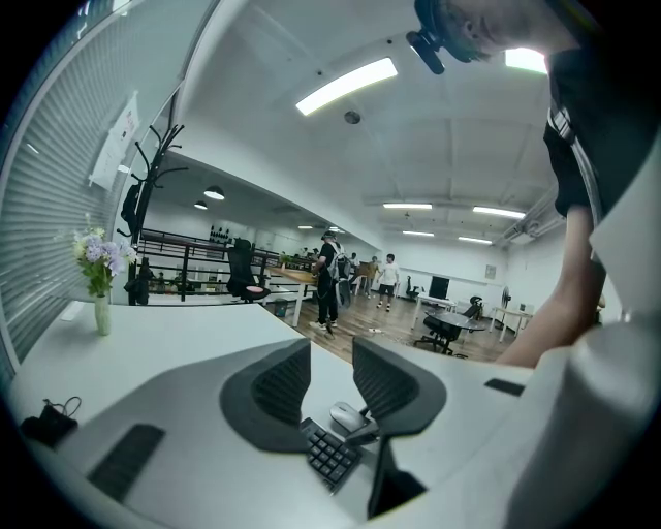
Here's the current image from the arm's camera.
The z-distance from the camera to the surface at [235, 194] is 5.2 m.
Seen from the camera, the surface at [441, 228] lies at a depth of 5.2 m.
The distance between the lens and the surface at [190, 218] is 4.7 m.
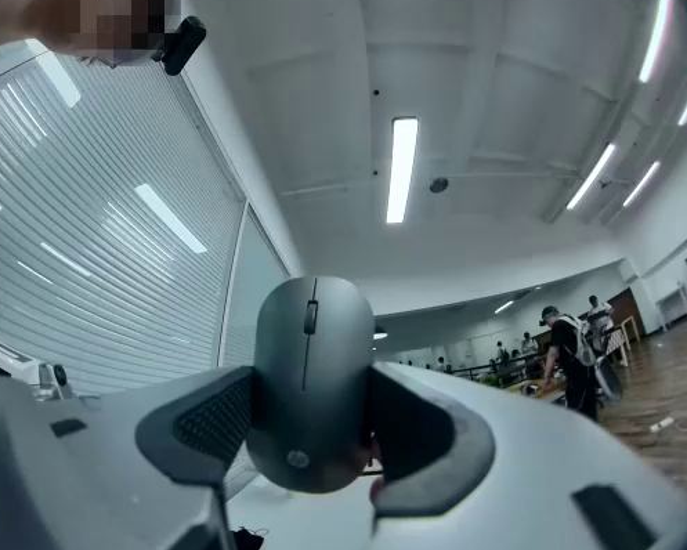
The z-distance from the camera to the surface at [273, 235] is 1.8 m.
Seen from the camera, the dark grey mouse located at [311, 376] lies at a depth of 0.1 m.
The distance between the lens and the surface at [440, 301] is 3.1 m.
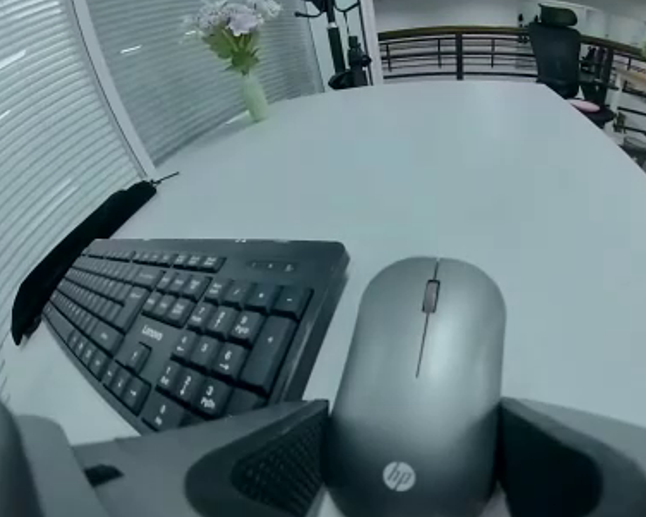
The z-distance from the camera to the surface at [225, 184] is 0.4 m.
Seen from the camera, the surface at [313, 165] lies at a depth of 0.3 m.
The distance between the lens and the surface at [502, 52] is 4.4 m.
